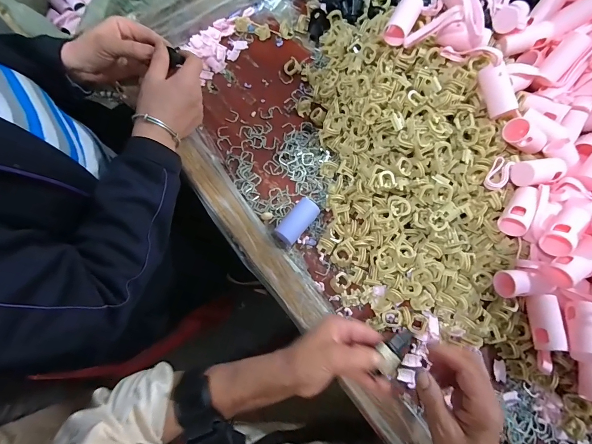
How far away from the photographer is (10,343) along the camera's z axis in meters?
0.245

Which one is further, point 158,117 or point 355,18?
point 355,18

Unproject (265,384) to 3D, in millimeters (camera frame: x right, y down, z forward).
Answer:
(-29, 157, 300)

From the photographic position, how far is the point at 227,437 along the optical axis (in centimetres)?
29.0

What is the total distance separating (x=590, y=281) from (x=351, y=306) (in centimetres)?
29.1

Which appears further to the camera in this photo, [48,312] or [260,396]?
[260,396]

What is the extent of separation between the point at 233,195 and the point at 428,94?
0.293 metres

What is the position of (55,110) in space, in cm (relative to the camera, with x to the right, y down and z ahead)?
(-29.4, -13.7, 38.1)

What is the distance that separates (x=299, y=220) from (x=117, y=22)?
0.360 meters

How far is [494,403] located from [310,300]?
206 millimetres

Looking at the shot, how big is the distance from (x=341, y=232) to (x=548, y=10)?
1.462 ft

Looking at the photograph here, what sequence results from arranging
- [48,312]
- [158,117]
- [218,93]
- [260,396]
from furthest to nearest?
[218,93] → [158,117] → [260,396] → [48,312]

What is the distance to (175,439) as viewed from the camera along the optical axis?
0.319 meters

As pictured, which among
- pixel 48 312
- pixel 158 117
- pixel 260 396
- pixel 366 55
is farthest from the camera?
pixel 366 55

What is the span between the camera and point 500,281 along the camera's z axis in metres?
0.367

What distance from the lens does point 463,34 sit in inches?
15.41

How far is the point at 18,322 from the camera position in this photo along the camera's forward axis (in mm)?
247

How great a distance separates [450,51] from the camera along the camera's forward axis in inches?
15.98

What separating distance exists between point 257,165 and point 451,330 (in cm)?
33.8

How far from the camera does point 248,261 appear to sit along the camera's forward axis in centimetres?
40.9

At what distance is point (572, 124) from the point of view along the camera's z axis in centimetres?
44.6

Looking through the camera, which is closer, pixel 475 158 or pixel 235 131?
pixel 475 158

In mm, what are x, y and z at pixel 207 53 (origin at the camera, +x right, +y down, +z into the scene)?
(-143, -273, 505)
